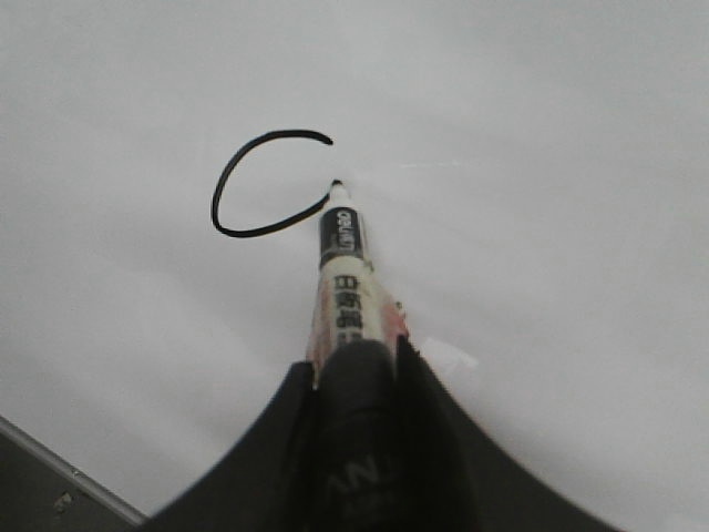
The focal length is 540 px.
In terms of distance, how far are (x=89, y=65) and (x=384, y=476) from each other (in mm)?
233

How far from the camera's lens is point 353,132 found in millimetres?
201

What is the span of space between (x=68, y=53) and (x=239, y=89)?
0.088 meters

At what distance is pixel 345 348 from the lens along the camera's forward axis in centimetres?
12.0

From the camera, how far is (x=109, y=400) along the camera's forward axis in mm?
332

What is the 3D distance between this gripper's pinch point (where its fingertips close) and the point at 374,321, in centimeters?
3.1

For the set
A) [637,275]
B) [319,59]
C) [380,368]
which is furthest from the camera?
[319,59]

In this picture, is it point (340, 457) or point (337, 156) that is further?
point (337, 156)

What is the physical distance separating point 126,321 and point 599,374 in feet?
0.752

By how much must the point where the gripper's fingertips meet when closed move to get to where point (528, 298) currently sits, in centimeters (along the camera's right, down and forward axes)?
(5.9, -1.6, 7.5)

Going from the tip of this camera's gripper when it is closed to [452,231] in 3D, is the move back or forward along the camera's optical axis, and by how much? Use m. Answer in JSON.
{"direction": "forward", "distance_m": 0.079}

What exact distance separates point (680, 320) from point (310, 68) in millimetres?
151

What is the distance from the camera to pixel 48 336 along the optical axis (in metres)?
0.330

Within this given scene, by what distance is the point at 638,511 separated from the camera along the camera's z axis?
207mm

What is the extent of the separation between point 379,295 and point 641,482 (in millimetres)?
117

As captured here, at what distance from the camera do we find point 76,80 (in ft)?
0.795

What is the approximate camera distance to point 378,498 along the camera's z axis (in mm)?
69

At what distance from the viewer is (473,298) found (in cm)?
19.9

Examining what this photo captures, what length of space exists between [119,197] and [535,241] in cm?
18.5

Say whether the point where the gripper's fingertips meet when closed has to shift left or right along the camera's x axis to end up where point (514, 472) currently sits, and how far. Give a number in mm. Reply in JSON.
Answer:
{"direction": "right", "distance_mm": 19}

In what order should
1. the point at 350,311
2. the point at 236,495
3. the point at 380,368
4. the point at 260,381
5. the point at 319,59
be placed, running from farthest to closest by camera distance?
the point at 260,381
the point at 319,59
the point at 350,311
the point at 380,368
the point at 236,495

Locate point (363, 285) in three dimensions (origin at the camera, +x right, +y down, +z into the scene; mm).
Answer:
(4, 10, 166)

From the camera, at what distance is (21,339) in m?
0.345

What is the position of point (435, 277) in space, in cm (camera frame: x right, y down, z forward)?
(3.2, 0.9, 20.3)

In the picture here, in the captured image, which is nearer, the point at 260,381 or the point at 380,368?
the point at 380,368

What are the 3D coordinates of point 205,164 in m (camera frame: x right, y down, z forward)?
(-0.061, -0.037, 0.231)

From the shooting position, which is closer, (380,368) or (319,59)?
(380,368)
